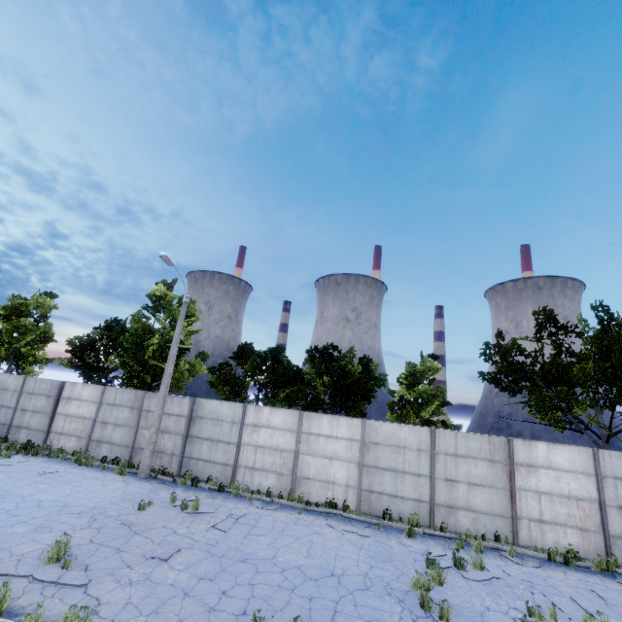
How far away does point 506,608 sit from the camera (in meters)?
7.45

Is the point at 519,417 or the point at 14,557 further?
the point at 519,417

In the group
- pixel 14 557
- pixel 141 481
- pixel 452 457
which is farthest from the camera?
pixel 141 481

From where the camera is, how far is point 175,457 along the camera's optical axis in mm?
15391

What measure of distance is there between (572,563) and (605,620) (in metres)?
4.35

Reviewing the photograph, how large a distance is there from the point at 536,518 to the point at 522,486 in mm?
1091

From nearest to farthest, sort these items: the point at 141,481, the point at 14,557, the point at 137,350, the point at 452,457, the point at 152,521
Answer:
the point at 14,557
the point at 152,521
the point at 452,457
the point at 141,481
the point at 137,350

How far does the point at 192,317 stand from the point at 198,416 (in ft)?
22.8

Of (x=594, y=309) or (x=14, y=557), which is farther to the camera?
(x=594, y=309)

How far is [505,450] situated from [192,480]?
43.5 feet

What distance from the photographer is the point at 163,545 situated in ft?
27.8

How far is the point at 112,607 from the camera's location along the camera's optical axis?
5.94m

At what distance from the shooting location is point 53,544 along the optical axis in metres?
7.88

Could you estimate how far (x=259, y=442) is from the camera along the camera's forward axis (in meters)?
14.7

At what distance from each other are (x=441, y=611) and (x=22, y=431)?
2240 cm

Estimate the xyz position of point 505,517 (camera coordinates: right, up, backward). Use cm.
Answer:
(739, -783, -1180)

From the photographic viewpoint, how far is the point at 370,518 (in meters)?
12.5

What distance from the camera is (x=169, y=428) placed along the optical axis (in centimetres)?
1583

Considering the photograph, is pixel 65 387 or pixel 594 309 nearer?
pixel 594 309

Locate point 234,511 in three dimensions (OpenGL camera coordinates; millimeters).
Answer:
(-2804, -7376, -11430)

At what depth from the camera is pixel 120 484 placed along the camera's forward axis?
1302cm

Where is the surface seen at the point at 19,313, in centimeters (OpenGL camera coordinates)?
(-2156, -18, -2303)

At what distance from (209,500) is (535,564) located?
37.9 feet
